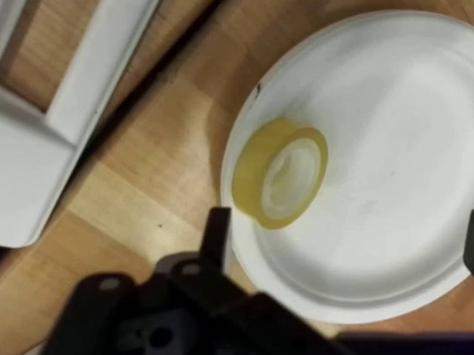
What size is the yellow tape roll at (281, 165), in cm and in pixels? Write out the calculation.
Actual span ~ 4.3 cm
Opposite edges: (255, 218), (302, 126)
Apparent span = sqrt((302 - 255)**2 + (218 - 126)**2) = 103 px
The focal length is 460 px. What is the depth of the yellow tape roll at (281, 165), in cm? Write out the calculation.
Depth = focal length * actual span / apparent span = 460 * 4.3 / 103 = 19.2 cm
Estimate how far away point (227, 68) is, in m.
0.196
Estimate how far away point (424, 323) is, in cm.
28.6
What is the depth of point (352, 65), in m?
0.191
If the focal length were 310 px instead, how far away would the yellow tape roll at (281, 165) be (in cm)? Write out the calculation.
Depth = focal length * actual span / apparent span = 310 * 4.3 / 103 = 12.9 cm
